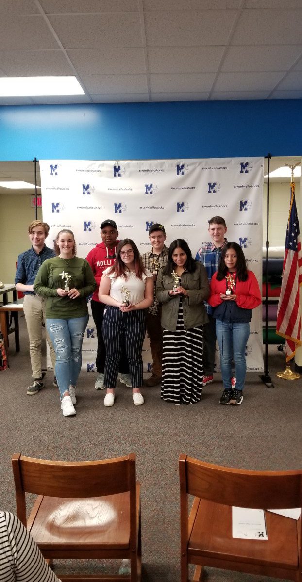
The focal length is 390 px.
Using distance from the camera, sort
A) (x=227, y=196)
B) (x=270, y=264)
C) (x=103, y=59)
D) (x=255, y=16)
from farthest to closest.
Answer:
(x=270, y=264) > (x=227, y=196) > (x=103, y=59) > (x=255, y=16)

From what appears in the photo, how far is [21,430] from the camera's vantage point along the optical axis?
3.21m

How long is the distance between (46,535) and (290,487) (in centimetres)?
90

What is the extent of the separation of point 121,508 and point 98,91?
3942mm

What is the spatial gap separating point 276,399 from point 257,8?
10.7 feet

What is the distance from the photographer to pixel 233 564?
135 centimetres

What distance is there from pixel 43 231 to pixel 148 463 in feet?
8.19

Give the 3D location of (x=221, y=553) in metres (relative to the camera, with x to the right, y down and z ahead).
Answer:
(0.25, 0.92, 1.35)

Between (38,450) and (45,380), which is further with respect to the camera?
(45,380)

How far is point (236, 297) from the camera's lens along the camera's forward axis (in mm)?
3543

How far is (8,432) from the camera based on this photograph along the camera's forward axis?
3.18 metres

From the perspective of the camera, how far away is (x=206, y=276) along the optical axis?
3.71 meters

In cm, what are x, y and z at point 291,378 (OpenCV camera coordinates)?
(158, 99, 435)

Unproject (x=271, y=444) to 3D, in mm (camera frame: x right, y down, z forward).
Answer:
(918, 1174, 2955)

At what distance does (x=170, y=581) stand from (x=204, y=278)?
7.97 feet

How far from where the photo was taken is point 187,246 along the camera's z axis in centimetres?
362

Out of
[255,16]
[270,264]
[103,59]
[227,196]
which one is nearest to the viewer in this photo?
[255,16]

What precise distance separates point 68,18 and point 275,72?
202 cm

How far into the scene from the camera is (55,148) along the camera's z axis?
177 inches

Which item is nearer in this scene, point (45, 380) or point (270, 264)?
point (45, 380)

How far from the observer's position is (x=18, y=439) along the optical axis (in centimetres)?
306

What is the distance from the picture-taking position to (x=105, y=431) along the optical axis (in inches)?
125

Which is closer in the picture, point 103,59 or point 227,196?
point 103,59
